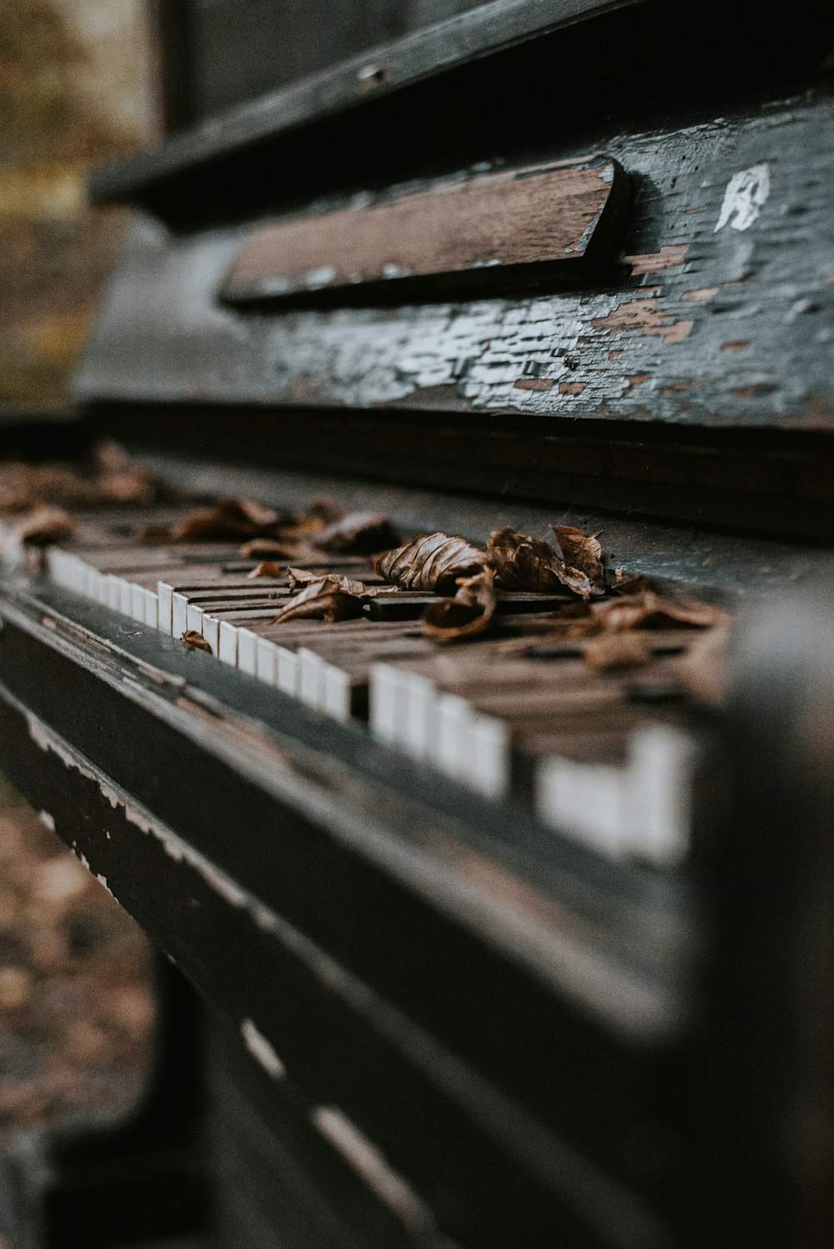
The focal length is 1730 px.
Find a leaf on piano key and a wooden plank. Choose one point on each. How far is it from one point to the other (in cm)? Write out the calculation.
Leaf on piano key: at (221, 522), depth ≈ 137.5 cm
Wooden plank: at (439, 235), depth ≈ 130.3 cm
Gap in the image plane ≈ 27.3 cm
Depth gap = 137.5 - 130.3 = 7.2 cm
Distance = √(gap in the image plane² + depth gap²) = √(27.3² + 7.2²) = 28.2 cm
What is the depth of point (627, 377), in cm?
108.9
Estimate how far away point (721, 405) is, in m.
1.011
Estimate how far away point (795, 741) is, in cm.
65.2
